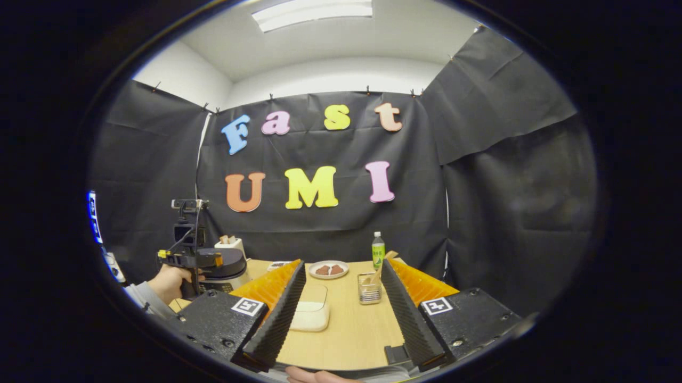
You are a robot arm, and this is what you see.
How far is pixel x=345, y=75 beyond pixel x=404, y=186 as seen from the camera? About 9.9 in
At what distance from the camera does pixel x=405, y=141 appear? About 43.4 in
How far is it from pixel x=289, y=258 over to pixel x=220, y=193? About 28.2 in
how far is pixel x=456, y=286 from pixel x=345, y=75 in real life About 91.7 in
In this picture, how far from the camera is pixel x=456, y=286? About 33.1 in
